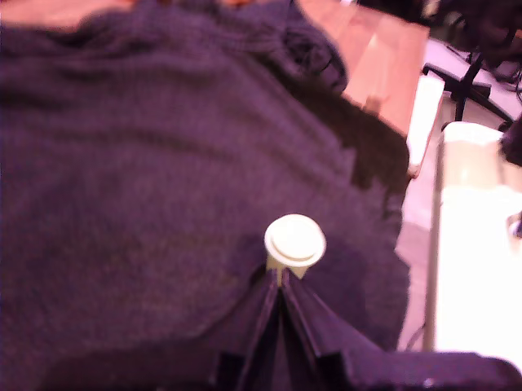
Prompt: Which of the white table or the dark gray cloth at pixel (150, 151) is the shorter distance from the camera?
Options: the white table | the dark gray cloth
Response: the white table

